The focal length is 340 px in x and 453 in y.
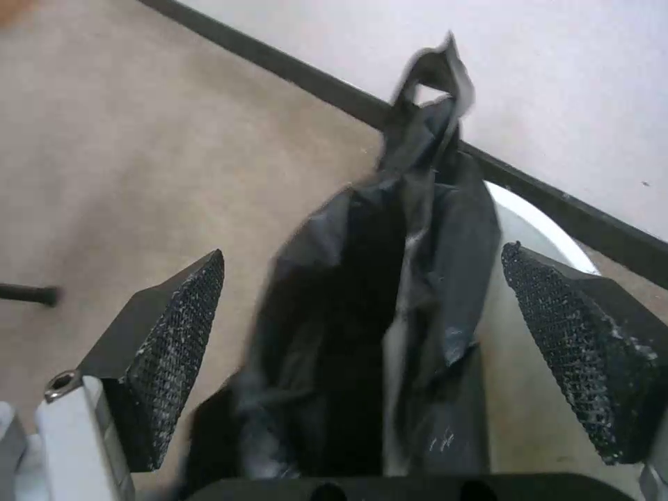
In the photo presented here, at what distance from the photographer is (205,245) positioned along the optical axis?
2.087 feet
